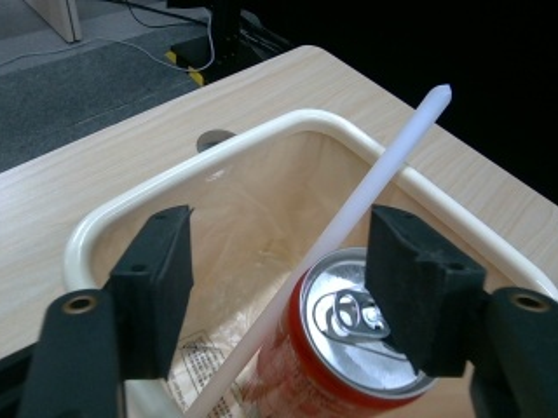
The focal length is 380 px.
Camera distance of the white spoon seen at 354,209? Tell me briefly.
The white spoon seen at 354,209 lies at roughly 170 millimeters from the camera.

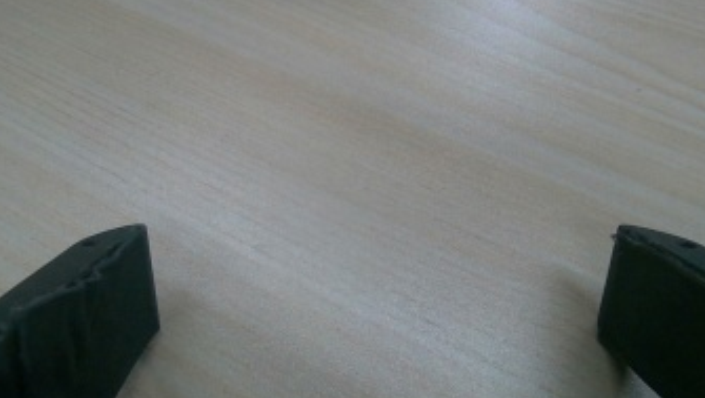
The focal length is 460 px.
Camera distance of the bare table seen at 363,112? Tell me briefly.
The bare table seen at 363,112 lies at roughly 129 millimeters from the camera.

